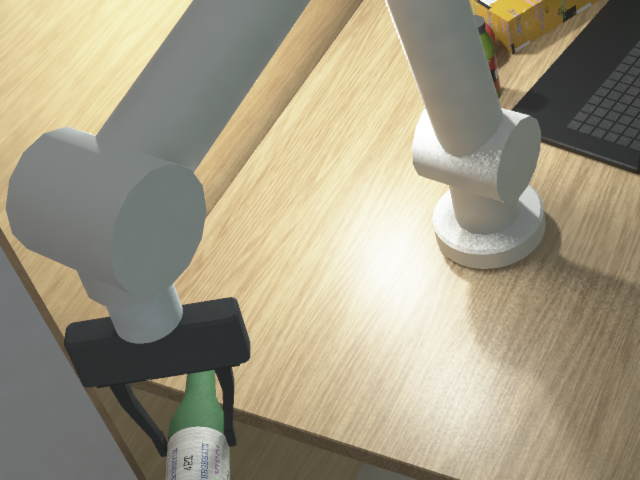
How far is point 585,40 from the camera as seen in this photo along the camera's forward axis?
5.881ft

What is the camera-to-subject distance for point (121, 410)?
167.8 centimetres

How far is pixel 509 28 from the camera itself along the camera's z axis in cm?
179.1

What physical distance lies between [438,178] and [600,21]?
0.494 metres

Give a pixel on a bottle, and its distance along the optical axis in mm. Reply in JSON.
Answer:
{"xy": [198, 433], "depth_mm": 1162}

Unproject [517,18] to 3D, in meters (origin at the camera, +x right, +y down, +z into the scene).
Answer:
(0.290, -0.325, 1.789)

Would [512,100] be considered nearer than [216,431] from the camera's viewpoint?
No

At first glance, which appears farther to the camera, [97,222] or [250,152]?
[250,152]

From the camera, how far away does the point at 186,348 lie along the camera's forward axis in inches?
42.29

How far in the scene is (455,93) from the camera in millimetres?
1348

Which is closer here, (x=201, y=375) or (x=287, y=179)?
(x=201, y=375)

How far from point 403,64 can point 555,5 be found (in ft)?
0.794

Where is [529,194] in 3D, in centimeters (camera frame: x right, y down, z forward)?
(27.0, -5.9, 157.0)

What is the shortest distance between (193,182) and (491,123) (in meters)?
0.537

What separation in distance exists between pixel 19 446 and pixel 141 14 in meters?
1.427

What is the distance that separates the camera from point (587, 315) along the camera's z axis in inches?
57.52

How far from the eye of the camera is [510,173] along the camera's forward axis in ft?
4.749

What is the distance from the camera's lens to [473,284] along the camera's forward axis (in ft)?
5.029
